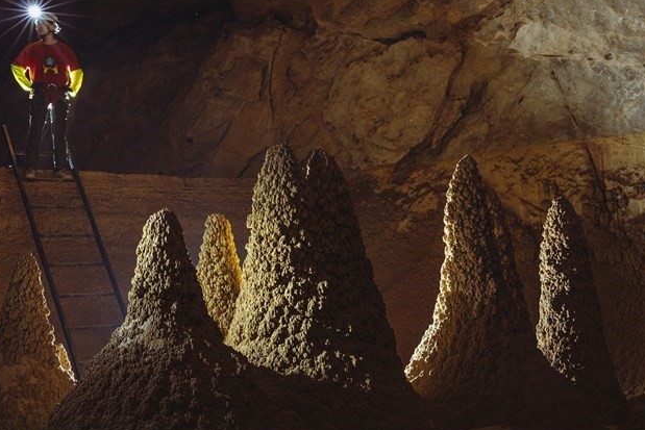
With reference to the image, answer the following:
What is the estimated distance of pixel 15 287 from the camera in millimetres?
7550

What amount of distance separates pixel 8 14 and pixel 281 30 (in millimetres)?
5034

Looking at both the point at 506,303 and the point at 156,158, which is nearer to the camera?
the point at 506,303

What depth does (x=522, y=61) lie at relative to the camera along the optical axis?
39.2 ft

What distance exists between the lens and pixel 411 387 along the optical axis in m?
6.66

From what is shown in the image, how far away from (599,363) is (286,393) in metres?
3.68

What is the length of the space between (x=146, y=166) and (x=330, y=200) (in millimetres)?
7697

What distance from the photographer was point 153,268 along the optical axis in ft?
20.1

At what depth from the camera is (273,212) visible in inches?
262

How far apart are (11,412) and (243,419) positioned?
238 centimetres

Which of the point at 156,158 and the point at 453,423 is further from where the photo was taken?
the point at 156,158

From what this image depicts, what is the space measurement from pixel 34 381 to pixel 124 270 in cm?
351

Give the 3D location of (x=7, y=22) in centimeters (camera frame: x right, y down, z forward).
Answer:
(-498, -305, 1527)

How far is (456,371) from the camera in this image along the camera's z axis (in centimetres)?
744

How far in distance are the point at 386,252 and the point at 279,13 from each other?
3474mm

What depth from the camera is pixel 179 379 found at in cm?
563

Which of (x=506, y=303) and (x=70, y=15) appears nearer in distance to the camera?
(x=506, y=303)

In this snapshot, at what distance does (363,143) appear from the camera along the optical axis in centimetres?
1280

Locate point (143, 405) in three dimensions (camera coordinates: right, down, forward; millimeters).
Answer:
(-1044, 1112, 5603)

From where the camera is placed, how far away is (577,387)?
8.27 meters

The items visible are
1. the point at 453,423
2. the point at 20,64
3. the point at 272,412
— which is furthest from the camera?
the point at 20,64

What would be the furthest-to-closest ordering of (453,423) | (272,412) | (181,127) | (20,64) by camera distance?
(181,127)
(20,64)
(453,423)
(272,412)

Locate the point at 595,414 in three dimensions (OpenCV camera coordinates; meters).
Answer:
(2.23, 1.63, 7.75)
